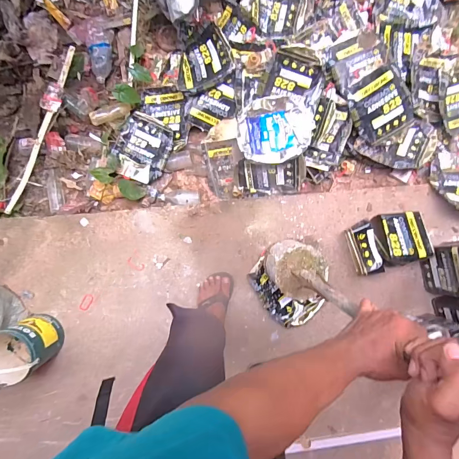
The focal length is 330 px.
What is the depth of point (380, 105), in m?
1.17
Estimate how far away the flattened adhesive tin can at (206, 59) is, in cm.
123.3
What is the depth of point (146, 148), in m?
1.31
